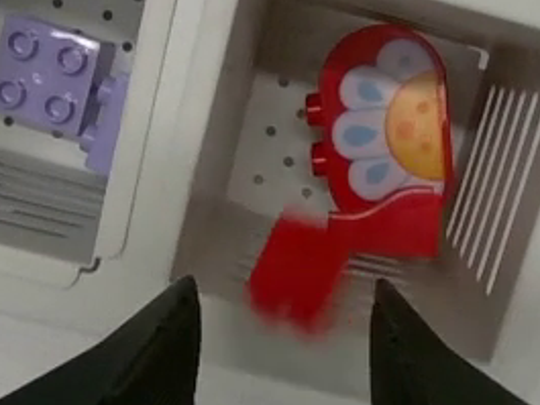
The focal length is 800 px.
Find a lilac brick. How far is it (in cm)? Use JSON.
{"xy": [45, 64], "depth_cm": 25.0}
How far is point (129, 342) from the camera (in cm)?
11.0
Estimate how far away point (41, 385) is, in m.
0.10
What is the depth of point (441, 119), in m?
0.24
